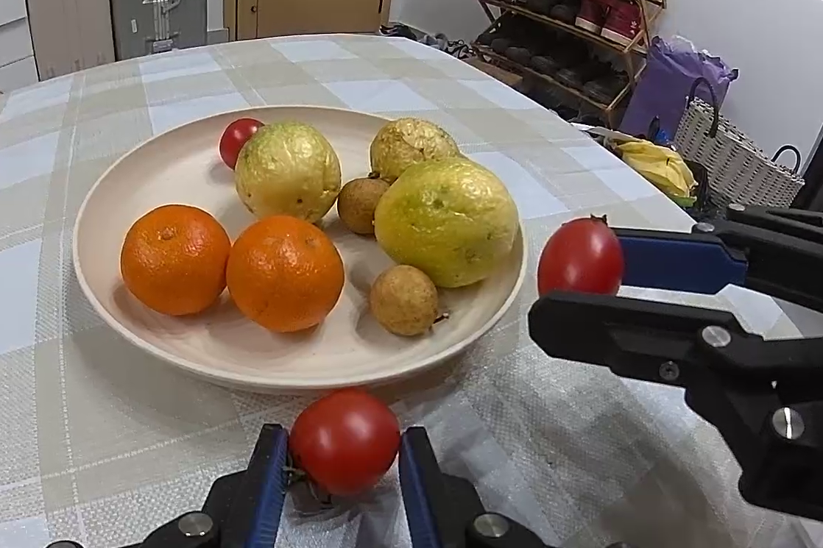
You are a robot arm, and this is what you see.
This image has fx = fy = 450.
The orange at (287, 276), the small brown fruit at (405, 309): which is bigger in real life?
orange
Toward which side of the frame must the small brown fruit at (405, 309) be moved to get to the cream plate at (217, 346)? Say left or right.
left
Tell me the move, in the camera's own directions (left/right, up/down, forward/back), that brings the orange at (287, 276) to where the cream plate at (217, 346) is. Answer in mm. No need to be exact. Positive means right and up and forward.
-32, -27, 18
